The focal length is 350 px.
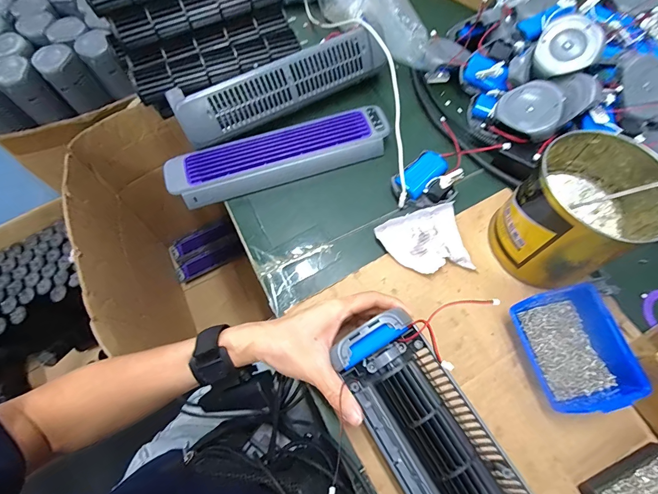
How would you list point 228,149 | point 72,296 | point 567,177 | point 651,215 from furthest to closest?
1. point 72,296
2. point 228,149
3. point 567,177
4. point 651,215

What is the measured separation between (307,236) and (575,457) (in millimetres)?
354

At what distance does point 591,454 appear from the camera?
0.328 meters

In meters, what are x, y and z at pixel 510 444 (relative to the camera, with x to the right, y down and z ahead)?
(0.177, 0.192, 0.336)

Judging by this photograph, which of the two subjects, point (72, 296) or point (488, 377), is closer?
point (488, 377)

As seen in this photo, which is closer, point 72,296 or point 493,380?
point 493,380

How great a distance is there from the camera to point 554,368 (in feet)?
1.139

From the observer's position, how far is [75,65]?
679 mm

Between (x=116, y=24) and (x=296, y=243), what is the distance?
0.361 meters

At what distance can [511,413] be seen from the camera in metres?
0.346

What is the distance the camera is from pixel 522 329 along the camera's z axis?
363mm

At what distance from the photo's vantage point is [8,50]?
0.680 metres

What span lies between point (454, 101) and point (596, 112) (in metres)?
0.176

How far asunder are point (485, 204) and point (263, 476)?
0.409 m

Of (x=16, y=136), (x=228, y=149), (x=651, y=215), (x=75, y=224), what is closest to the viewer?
(x=651, y=215)

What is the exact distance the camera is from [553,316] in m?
0.367

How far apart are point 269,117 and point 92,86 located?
492mm

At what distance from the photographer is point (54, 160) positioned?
2.694 feet

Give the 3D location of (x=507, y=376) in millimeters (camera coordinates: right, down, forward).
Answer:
(187, 134, 360)

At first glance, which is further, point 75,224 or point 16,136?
point 16,136

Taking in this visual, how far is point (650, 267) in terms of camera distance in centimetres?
40.0

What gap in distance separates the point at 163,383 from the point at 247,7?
473mm

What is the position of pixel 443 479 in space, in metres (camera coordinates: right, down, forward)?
(0.092, 0.186, 0.278)
